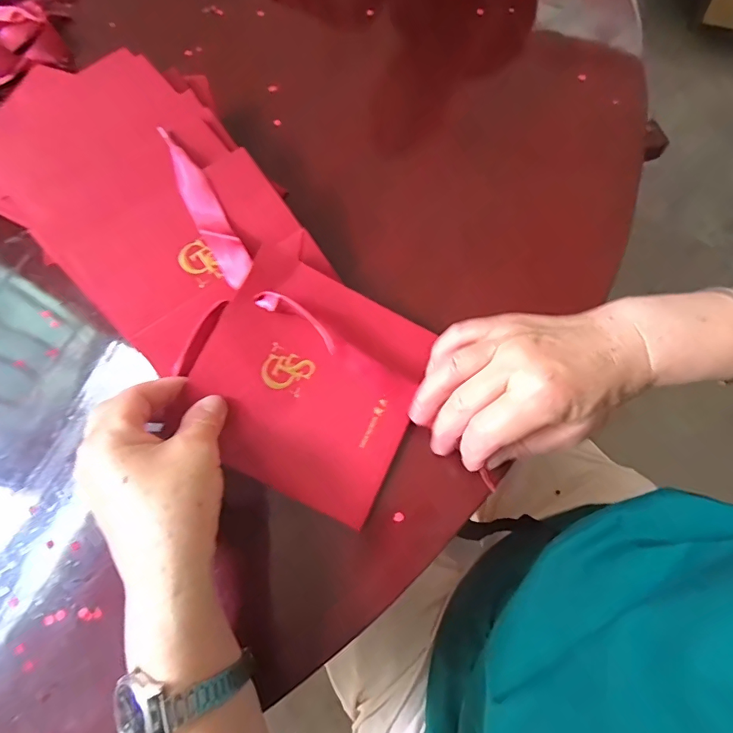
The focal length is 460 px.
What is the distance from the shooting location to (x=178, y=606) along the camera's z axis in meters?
0.202

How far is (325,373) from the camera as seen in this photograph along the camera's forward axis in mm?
308

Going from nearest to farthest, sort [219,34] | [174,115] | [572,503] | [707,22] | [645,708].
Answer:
[645,708] → [174,115] → [219,34] → [572,503] → [707,22]

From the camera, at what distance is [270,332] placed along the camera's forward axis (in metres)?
0.300

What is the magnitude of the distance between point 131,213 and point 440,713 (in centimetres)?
42.9

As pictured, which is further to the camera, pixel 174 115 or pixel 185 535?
pixel 174 115

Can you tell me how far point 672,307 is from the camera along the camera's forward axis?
0.270 meters

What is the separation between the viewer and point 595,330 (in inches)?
10.64

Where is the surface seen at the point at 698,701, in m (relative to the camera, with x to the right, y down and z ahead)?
(0.138, 0.139, 0.192)

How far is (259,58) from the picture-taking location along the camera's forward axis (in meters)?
0.435

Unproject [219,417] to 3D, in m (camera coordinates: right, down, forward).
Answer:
(-0.090, 0.031, 0.283)

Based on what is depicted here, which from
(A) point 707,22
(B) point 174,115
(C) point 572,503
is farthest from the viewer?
(A) point 707,22

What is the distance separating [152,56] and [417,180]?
289 millimetres

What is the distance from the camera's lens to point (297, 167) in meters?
0.402

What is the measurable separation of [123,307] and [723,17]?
2.370 metres

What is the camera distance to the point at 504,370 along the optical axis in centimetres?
25.3

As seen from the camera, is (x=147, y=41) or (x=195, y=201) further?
(x=147, y=41)

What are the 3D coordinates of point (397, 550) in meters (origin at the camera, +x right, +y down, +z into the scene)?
(0.019, 0.114, 0.287)

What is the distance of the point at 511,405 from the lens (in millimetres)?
249

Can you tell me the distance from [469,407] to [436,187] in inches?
8.66

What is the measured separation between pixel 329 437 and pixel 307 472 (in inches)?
1.05

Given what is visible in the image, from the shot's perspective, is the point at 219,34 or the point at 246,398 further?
the point at 219,34

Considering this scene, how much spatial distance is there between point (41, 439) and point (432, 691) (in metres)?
0.483
